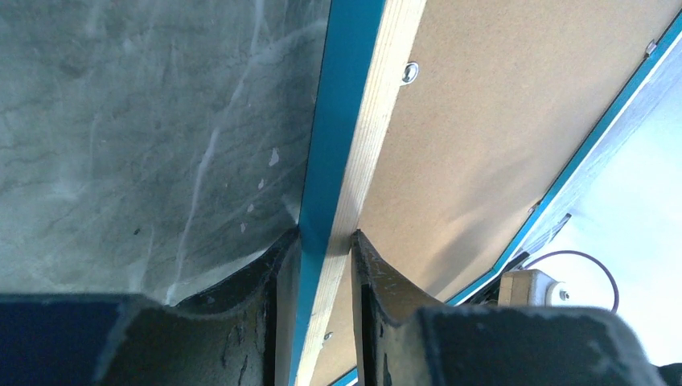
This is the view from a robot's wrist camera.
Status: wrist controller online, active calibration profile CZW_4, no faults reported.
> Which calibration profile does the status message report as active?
The active calibration profile is CZW_4.
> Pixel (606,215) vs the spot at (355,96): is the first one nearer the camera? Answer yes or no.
No
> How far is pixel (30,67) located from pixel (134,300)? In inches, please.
2.3
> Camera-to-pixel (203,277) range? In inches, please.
5.2
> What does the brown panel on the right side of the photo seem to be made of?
Fibreboard or a similar board
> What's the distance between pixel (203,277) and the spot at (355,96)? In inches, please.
3.5
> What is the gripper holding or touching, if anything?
A blue and bare-wood strip
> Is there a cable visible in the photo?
Yes, a thin dark cable is visible near the right edge.
